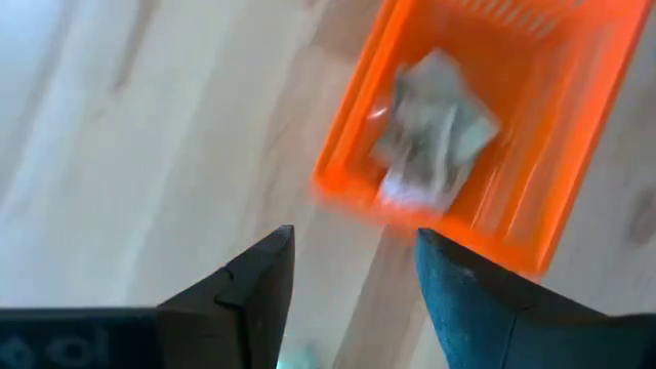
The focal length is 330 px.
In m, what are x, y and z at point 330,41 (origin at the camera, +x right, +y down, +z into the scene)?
(0.000, -0.091, 0.205)

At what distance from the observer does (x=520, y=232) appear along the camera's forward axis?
0.17 meters

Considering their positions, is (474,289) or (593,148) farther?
(593,148)

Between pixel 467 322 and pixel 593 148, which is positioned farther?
pixel 593 148

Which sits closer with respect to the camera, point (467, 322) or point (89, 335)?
point (89, 335)

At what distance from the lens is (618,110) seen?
20.8 cm

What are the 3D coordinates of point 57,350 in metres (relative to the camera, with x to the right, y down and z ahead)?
(-0.029, 0.017, 0.035)

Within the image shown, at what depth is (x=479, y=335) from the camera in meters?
0.07

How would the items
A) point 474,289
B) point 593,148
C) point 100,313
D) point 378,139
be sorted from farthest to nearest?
point 378,139
point 593,148
point 474,289
point 100,313

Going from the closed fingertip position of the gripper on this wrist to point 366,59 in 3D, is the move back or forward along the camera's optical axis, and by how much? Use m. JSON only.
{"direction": "forward", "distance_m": 0.038}

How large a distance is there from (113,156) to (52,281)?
0.08 meters

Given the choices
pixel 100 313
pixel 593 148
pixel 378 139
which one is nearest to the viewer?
pixel 100 313

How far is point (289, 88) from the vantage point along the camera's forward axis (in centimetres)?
20.4

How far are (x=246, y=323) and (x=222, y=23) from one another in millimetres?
197

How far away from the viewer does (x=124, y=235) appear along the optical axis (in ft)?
0.66

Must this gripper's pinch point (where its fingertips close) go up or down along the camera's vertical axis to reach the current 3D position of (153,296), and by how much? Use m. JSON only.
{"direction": "down", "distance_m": 0.047}

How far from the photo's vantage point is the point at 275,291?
0.269ft

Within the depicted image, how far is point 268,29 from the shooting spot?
205mm

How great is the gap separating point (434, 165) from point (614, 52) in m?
0.10

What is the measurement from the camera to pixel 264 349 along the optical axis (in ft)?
0.25

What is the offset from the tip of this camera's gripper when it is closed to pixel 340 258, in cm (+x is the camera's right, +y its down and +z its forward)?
(-0.4, 2.4, 9.4)

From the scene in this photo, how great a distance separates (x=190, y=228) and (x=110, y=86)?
10.0cm

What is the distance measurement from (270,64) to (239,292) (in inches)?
6.76

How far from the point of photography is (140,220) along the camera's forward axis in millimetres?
201

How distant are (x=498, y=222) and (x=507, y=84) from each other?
3.47 inches

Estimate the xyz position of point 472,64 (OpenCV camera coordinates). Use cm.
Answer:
(8.8, -7.7, 20.5)

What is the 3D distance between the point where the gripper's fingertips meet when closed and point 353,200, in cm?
4.2
